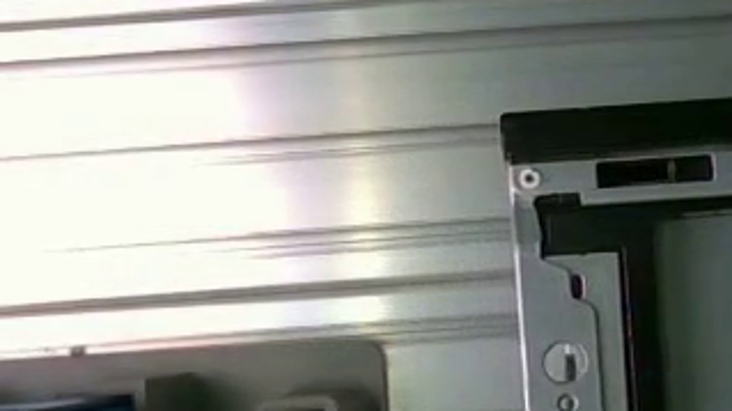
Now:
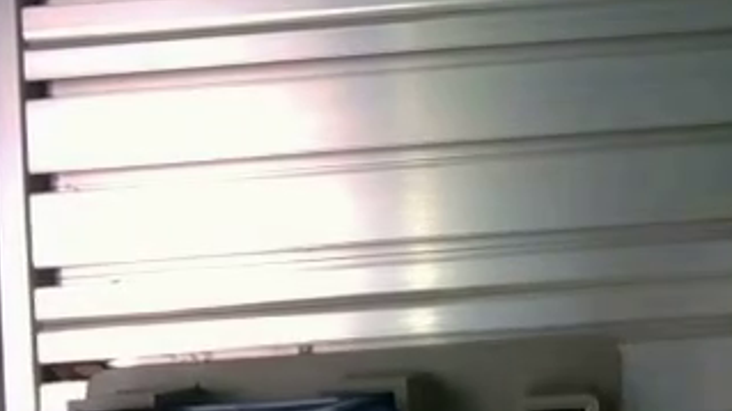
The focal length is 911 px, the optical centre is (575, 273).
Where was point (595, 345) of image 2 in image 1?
[356, 347]
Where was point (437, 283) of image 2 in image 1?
[203, 284]
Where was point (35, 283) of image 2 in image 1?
out of view
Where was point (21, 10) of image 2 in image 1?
out of view
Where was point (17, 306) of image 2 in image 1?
out of view
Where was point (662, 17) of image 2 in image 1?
[433, 16]
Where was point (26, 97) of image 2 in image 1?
out of view
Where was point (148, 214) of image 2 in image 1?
out of view
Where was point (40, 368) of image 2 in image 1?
out of view
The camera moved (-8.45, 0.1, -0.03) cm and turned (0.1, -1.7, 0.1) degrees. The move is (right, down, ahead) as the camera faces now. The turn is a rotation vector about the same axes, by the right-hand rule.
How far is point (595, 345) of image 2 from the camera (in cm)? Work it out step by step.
In image 1: (356, 347)
Lens distortion: small
Corrected for the turn = (356, 347) rotated by (-0.1, 1.7, -0.1) degrees = (384, 348)
Shift in x = 384 − 595 = -211 px
Pixels from centre = 384 − 575 = -191 px
Depth = (focal length × move right − pixels from centre × move ahead) / shift = (911 × (-8.45) − (-191) × (-0.03)) / (-211) = (-7697.95 − 5.73) / (-211) = -7703.68 / (-211) = 36.5 cm
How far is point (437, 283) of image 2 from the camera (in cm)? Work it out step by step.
In image 1: (203, 284)
Lens distortion: small
Corrected for the turn = (203, 284) rotated by (-0.1, 1.7, -0.1) degrees = (234, 286)
Shift in x = 234 − 437 = -203 px
Pixels from centre = 234 − 575 = -341 px
Depth = (focal length × move right − pixels from centre × move ahead) / shift = (911 × (-8.45) − (-341) × (-0.03)) / (-203) = (-7697.95 − 10.23) / (-203) = -7708.18 / (-203) = 38.0 cm
